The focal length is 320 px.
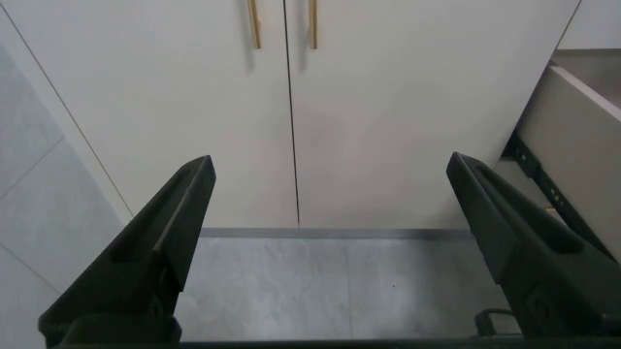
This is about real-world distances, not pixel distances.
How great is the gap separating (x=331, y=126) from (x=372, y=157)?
0.113m

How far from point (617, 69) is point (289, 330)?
0.859m

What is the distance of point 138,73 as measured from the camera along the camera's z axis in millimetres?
512

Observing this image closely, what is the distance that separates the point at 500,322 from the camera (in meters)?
0.723

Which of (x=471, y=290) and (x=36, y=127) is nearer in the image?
(x=36, y=127)

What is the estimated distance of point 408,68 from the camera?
1.660ft

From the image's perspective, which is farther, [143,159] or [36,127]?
[143,159]

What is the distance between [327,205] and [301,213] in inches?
2.77

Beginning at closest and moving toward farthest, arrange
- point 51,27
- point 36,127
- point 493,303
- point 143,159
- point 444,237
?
point 51,27 → point 36,127 → point 143,159 → point 493,303 → point 444,237

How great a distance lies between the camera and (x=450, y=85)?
0.527 metres

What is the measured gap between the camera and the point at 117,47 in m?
0.484

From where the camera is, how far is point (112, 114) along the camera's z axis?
0.566 meters

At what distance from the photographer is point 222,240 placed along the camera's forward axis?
92.0 cm

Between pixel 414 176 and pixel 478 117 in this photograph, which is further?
pixel 414 176

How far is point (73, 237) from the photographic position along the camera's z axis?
625mm

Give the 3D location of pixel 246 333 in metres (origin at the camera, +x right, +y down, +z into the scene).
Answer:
(-0.143, 0.356, 0.718)

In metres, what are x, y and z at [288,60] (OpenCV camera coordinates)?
(-0.033, -0.186, 0.501)

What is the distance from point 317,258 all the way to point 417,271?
0.267 m

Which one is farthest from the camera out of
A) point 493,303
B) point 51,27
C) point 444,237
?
point 444,237

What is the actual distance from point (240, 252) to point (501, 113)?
2.328 feet

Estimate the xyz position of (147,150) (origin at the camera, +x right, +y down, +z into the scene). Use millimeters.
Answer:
(-321, -53, 623)

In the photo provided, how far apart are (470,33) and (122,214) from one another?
0.809 meters

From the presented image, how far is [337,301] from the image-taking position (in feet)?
2.557
